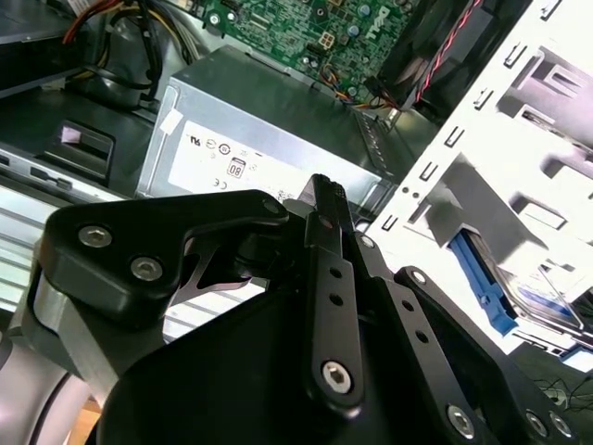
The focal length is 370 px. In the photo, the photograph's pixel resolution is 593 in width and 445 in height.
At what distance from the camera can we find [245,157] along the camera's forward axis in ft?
0.704

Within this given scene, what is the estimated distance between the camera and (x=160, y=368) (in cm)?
6.0

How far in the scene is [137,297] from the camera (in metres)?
0.068

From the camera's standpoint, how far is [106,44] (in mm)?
307

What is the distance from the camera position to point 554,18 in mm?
159

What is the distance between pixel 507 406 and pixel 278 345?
52mm

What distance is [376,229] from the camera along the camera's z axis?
0.220 m

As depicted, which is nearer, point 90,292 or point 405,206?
point 90,292

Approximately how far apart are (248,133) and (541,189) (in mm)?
335

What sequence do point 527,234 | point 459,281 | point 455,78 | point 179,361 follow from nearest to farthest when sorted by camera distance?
point 179,361, point 455,78, point 527,234, point 459,281

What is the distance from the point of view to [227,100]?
20.1 centimetres

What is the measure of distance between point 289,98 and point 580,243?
39.1 cm

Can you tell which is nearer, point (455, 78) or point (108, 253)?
point (108, 253)

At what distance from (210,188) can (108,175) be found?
0.065m

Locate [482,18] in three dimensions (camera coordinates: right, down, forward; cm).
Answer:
(8.8, -9.5, 17.0)

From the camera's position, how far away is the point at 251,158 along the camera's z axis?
0.705 ft

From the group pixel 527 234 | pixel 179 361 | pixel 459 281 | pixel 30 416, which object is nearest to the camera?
pixel 179 361

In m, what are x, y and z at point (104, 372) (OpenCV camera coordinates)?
(-0.034, 0.027, 0.065)

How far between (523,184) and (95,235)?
16.38 inches

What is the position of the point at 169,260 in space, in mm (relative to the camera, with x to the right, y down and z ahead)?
(-27, 8, 77)

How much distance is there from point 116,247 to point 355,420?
0.185ft

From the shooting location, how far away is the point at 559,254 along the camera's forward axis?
43.5 centimetres

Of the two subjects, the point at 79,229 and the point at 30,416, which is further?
the point at 30,416
